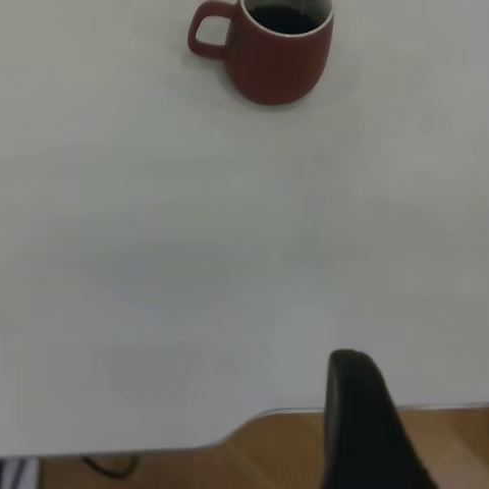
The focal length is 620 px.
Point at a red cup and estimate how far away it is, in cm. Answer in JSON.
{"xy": [274, 66], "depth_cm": 52.2}
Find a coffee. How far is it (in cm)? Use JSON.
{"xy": [283, 19], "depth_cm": 55.6}
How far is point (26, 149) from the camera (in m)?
0.538
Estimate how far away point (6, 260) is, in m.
0.496
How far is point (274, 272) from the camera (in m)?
0.509
